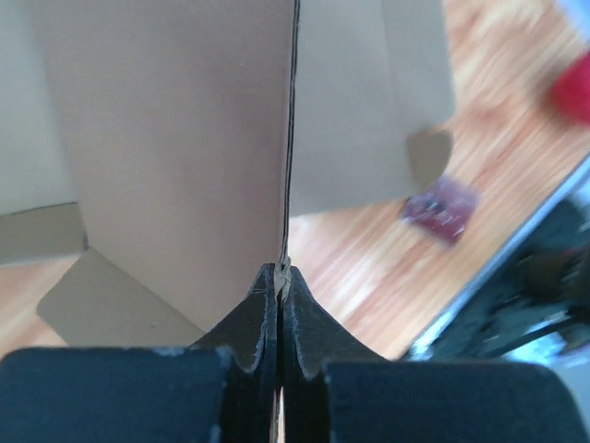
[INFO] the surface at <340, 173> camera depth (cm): 40
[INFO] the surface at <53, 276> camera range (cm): 34
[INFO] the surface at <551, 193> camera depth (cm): 45
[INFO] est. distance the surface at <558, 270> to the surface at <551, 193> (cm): 11
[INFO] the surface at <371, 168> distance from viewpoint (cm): 41
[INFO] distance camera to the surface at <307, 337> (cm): 8
